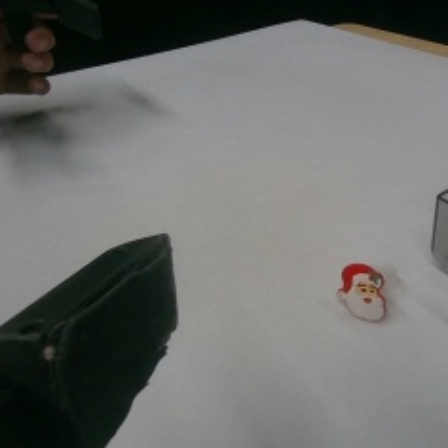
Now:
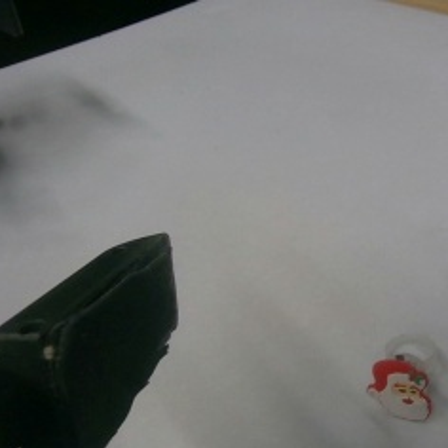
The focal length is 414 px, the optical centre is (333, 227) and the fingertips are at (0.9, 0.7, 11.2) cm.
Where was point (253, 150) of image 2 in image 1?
[268, 141]
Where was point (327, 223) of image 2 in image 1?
[321, 192]
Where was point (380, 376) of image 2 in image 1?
[347, 279]
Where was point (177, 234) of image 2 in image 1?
[198, 192]
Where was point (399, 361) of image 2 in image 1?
[362, 264]
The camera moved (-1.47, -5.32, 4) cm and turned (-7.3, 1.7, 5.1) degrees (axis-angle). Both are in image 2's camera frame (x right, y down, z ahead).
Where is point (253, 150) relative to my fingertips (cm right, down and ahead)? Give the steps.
Match in image 1: (268, 141)
Lens distortion: small
Corrected for the turn = (268, 141) rotated by (7.3, -1.7, -5.1) degrees = (243, 91)
Shift in y = 91 - 150 = -59 px
Pixels from centre = 91 - 227 = -136 px
Depth = (focal length × move down - pixels from centre × move ahead) / shift = (414 × (-5.32) - (-136) × 4) / (-59) = (-2202.48 - (-544)) / (-59) = -1658.48 / (-59) = 28.1 cm
Right of the camera = (x - centre x) × depth / focal length = (253 - 333) × 28.1 / 414 = -5.4 cm
Down from the camera = (y - centre y) × depth / focal length = (150 - 227) × 28.1 / 414 = -5.2 cm
From the fingertips = (right, down, depth) - fingertips = (-5.4, -5.2, 28.1) - (0.9, 0.7, 11.2) = (-6.3, -5.9, 16.9) cm
Between the fingers? no
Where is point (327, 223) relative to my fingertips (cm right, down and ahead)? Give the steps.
Match in image 1: (321, 192)
Lens distortion: small
Corrected for the turn = (321, 192) rotated by (7.3, -1.7, -5.1) degrees = (303, 140)
Shift in y = 140 - 223 = -83 px
Pixels from centre = 140 - 227 = -87 px
Depth = (focal length × move down - pixels from centre × move ahead) / shift = (414 × (-5.32) - (-87) × 4) / (-83) = (-2202.48 - (-348)) / (-83) = -1854.48 / (-83) = 22.3 cm
Right of the camera = (x - centre x) × depth / focal length = (327 - 333) × 22.3 / 414 = -0.3 cm
Down from the camera = (y - centre y) × depth / focal length = (223 - 227) × 22.3 / 414 = -0.2 cm
From the fingertips = (right, down, depth) - fingertips = (-0.3, -0.2, 22.3) - (0.9, 0.7, 11.2) = (-1.2, -0.9, 11.1) cm
Between the fingers? no
